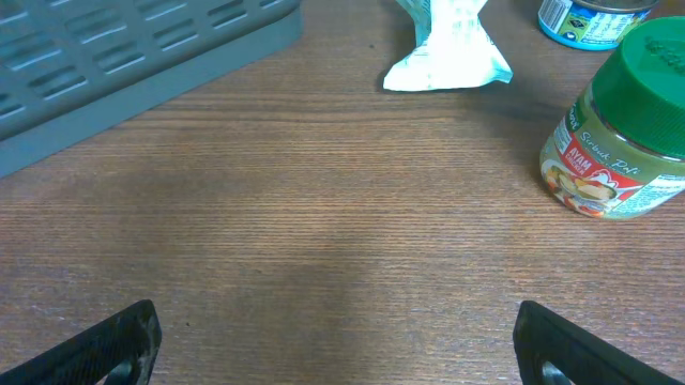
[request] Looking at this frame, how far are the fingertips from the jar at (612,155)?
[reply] About 6.1 inches
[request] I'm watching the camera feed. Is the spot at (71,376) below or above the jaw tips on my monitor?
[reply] Below
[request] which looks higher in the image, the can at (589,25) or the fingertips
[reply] The can at (589,25)
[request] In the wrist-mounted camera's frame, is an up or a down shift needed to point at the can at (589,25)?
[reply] Up
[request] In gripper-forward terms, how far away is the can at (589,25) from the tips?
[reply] About 8.5 inches
